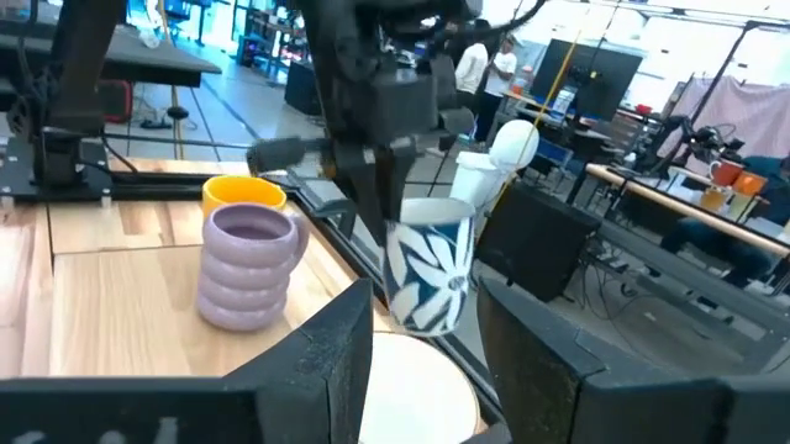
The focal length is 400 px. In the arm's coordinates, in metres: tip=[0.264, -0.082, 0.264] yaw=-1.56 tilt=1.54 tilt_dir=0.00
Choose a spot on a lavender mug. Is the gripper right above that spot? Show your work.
Lavender mug: pixel (251, 290)
Where the gripper would land: below the image
Offset right in the image: about -0.099 m
Offset up in the image: about 0.224 m
Image right, in the arm's axes = (cos(yaw), sin(yaw)) = (cos(-1.56), sin(-1.56)) = (0.011, -1.000)
Image up, in the arm's axes = (-sin(yaw), cos(yaw)) = (1.000, 0.011)
Move = offset right * image right + offset up * image up = -0.099 * (0.011, -1.000) + 0.224 * (1.000, 0.011) = (0.223, 0.101) m
New position = tip + move = (0.264, -0.082) + (0.223, 0.101) = (0.487, 0.019) m
Distance to move = sqrt(0.223^2 + 0.101^2) = 0.245 m
Lined up (within 0.02 m)? 0.245 >= 0.02, so no
